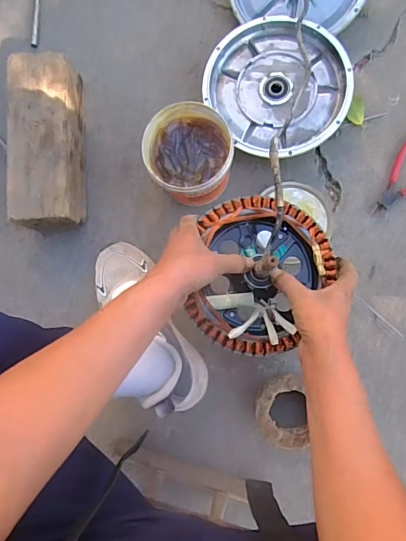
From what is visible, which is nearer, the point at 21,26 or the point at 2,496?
the point at 2,496

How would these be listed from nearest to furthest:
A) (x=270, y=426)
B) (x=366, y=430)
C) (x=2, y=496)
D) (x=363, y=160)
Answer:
1. (x=2, y=496)
2. (x=366, y=430)
3. (x=270, y=426)
4. (x=363, y=160)

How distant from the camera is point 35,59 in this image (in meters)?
0.628

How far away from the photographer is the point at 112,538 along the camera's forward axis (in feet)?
1.144

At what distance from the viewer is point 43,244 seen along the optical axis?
68.6 centimetres

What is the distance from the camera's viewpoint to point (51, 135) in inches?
24.28

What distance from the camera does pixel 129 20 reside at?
0.717m

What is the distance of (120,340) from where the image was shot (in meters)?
0.381

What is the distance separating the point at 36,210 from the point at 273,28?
1.483ft

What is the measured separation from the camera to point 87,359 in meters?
0.360

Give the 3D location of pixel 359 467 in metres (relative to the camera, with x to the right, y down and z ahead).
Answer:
(0.130, 0.163, 0.351)

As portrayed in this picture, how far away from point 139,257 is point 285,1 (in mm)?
465

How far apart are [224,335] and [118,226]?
0.281m

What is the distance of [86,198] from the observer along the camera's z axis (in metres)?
0.689

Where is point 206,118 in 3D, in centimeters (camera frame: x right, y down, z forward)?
(0.5, -21.1, 58.8)

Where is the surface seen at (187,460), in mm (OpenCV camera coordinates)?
(-23, 283, 631)

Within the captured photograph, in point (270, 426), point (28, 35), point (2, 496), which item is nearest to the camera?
point (2, 496)

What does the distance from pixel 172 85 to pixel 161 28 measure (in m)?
0.104

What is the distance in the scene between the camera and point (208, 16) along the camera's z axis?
0.697m

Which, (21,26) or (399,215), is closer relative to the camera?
(399,215)

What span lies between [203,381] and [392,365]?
280mm

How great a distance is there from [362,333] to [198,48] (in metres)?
0.522
